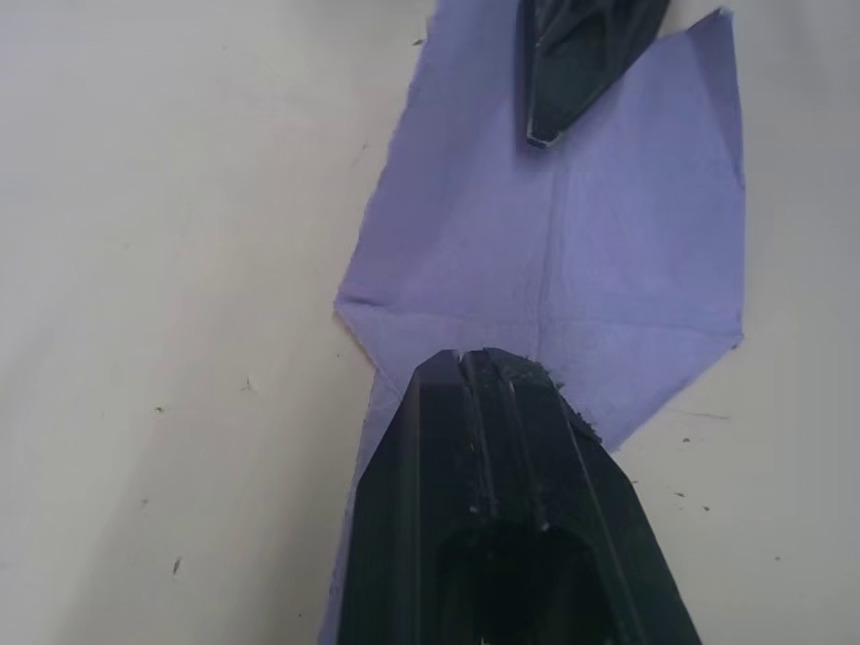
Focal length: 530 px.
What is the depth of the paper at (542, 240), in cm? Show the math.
Physical size: about 8.3 cm
Opposite edges: (359, 240), (742, 240)
Apparent size = 742 - 359 = 383 px
Distance from the camera = focal length * physical size / apparent size = 530 * 8.3 / 383 = 11.5 cm
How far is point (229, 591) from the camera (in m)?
0.094
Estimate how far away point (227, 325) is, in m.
0.118
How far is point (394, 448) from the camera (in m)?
0.070
